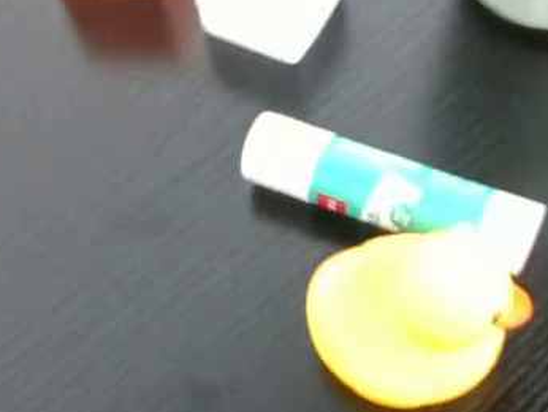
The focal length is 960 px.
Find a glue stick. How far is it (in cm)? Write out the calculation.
Pixel: (391, 197)
Edge pixels: (244, 142), (535, 241)
Apparent span = sqrt((535 - 244)^2 + (241 - 142)^2) = 307 px
True span ≈ 7.9 cm
Depth = focal length * true span / apparent span = 960 * 7.9 / 307 = 24.7 cm
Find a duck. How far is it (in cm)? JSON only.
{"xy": [411, 320], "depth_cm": 21.3}
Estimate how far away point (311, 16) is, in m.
0.286
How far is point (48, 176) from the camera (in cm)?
28.0
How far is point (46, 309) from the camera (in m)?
0.259
